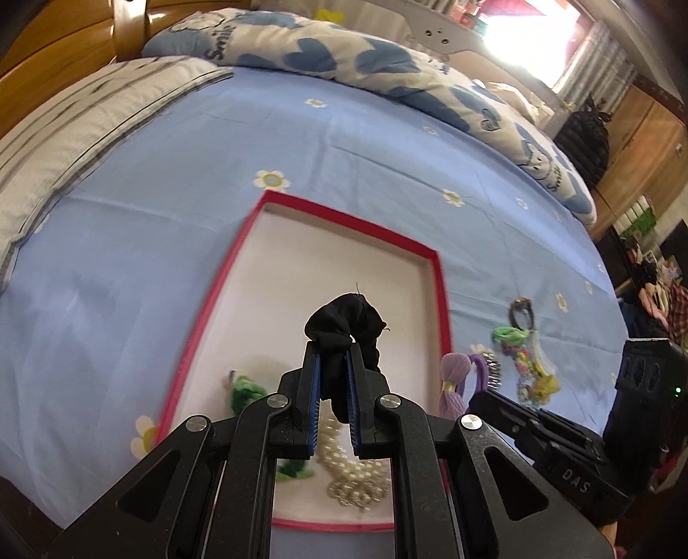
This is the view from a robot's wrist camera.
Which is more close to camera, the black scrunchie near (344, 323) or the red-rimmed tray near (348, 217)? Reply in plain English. Of the black scrunchie near (344, 323) and the red-rimmed tray near (348, 217), the shallower in depth is the black scrunchie.
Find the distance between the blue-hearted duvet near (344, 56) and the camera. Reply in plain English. The camera's distance to the blue-hearted duvet near (344, 56) comes out to 53.9 centimetres.
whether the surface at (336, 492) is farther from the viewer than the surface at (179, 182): No.
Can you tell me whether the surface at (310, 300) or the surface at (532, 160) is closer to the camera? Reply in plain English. Out of the surface at (310, 300) and the surface at (532, 160), closest to the camera is the surface at (310, 300).
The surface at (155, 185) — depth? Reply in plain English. The camera's distance to the surface at (155, 185) comes out to 25.2 centimetres.
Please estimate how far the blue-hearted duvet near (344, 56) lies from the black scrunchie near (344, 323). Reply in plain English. The actual distance between the blue-hearted duvet near (344, 56) and the black scrunchie near (344, 323) is close to 77.2 centimetres.
